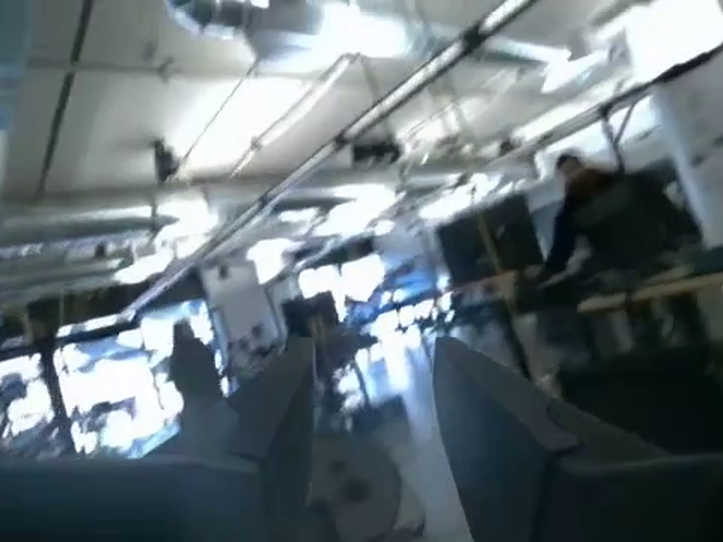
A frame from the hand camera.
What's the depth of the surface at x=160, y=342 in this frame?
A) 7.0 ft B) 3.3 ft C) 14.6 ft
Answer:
C
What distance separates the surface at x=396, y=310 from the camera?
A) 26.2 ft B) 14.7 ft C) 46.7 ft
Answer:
B
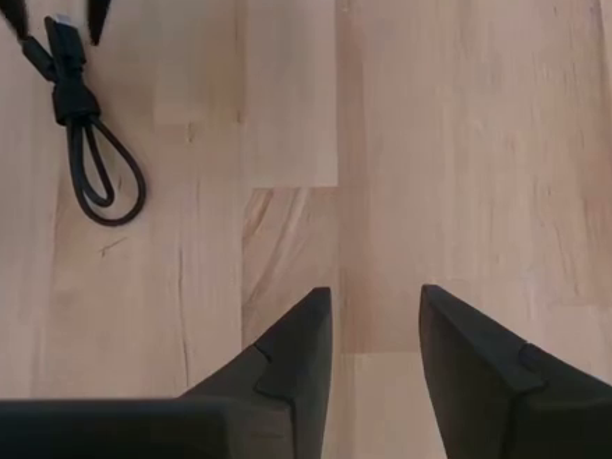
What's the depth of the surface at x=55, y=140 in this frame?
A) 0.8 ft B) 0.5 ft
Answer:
A
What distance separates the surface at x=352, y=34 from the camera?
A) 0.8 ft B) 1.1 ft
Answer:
A
